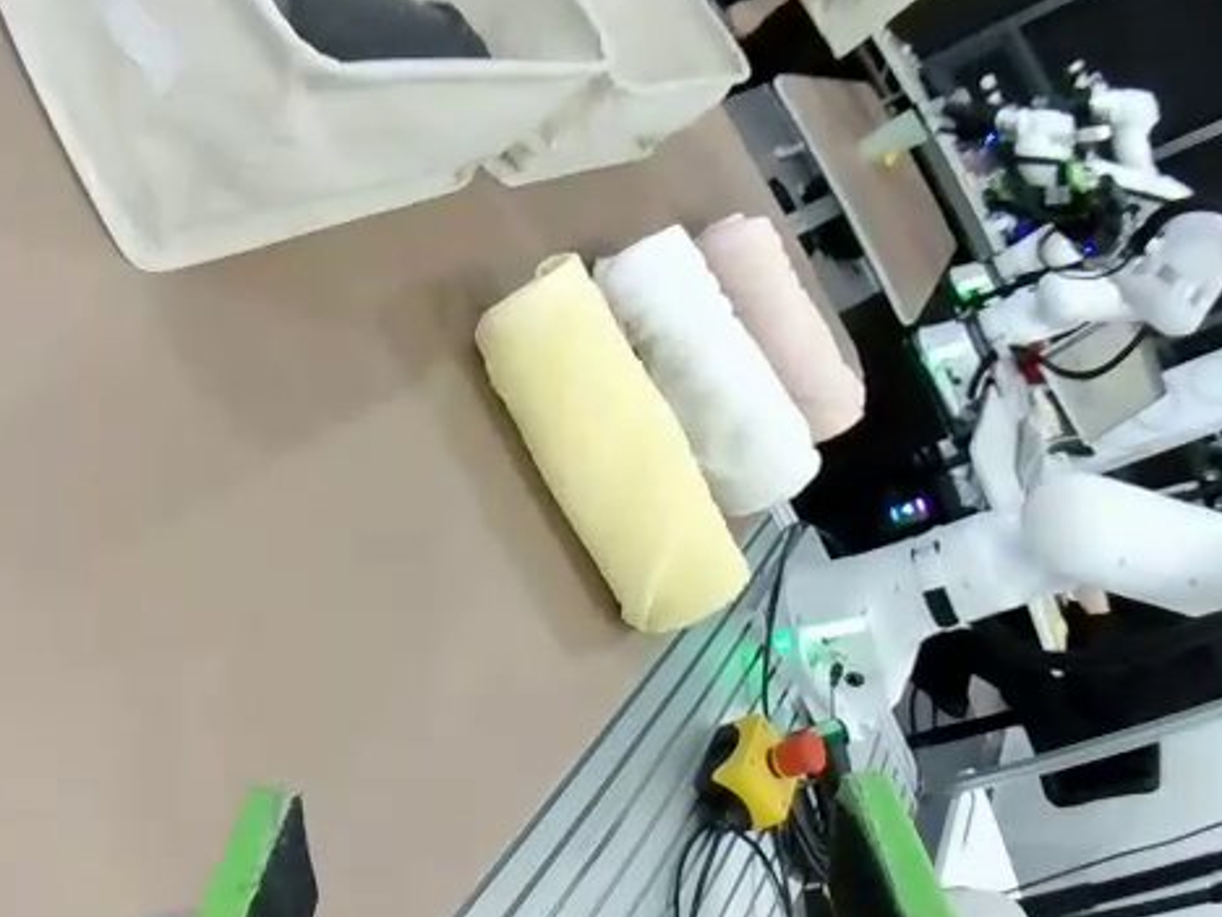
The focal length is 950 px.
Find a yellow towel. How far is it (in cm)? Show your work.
Pixel: (607, 442)
Edge pixels: (520, 291), (705, 615)
Size in pixels = sqrt((705 - 520)^2 + (615 - 291)^2) = 373 px
True size ≈ 20.7 cm
Distance = focal length * true size / size in pixels = 950 * 20.7 / 373 = 52.7 cm
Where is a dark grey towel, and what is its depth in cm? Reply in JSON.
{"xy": [345, 16], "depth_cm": 42.2}
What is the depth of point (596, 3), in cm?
77.0
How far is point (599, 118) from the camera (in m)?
0.593
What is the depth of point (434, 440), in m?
0.492
